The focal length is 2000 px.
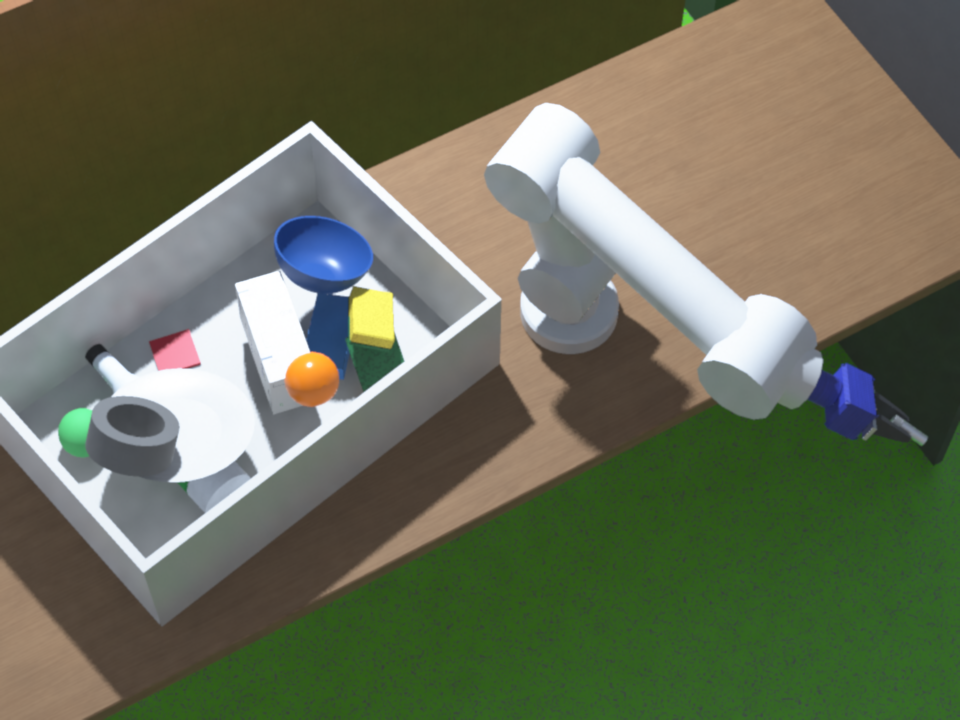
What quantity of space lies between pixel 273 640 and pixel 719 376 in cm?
119.3

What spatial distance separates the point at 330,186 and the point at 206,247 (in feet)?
0.663

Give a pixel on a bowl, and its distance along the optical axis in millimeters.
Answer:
(321, 254), 2806 millimeters

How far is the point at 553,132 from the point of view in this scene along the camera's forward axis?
8.441 ft

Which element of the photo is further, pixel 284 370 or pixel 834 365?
pixel 834 365

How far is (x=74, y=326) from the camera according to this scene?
273.3 centimetres

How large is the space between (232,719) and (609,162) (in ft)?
3.667

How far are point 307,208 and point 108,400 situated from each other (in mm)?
501

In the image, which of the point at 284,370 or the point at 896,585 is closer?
the point at 284,370

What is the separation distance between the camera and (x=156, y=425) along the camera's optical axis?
2.623 metres

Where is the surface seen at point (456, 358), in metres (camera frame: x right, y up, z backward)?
(-0.032, 0.002, -2.709)

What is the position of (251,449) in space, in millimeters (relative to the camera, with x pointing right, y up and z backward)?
(-315, -123, -2753)

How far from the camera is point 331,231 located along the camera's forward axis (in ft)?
9.200

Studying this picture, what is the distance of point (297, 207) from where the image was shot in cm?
293.8

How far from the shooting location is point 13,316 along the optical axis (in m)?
3.360

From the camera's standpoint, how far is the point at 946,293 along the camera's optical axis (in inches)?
127.23

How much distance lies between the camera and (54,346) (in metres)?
2.731

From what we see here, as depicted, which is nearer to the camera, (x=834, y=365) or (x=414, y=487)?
(x=414, y=487)
